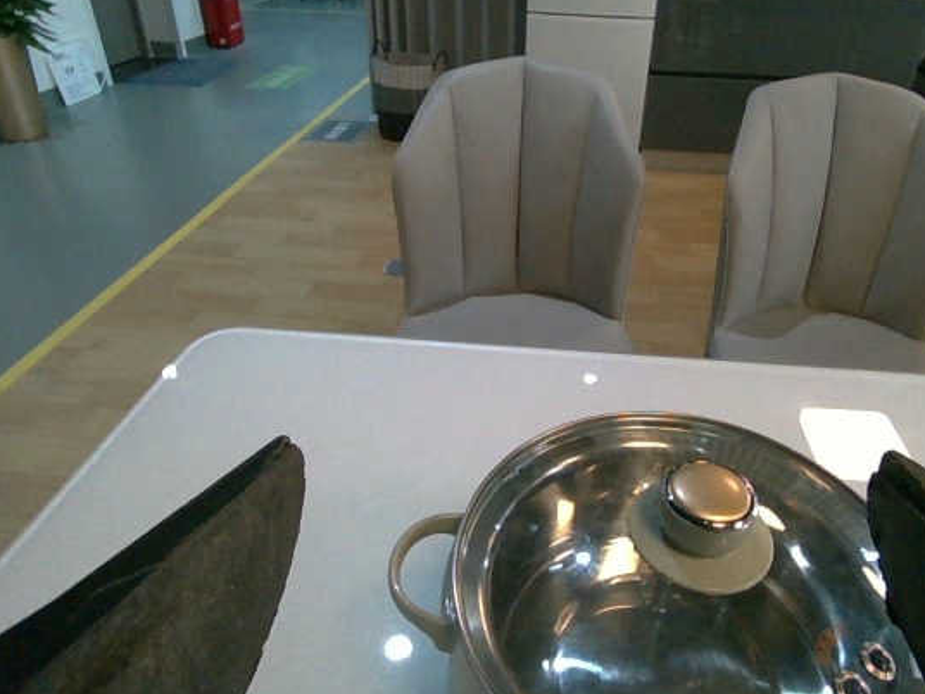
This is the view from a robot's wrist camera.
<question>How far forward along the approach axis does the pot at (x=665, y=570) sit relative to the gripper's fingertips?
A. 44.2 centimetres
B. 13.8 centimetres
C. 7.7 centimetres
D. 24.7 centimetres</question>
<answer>B</answer>
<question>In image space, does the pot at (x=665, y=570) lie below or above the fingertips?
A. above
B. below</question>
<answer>B</answer>
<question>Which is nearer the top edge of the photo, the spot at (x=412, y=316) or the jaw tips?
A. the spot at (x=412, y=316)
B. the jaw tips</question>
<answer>A</answer>
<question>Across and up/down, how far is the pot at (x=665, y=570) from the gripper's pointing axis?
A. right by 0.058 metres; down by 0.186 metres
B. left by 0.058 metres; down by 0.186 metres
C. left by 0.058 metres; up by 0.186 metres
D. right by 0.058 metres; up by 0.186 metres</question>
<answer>A</answer>
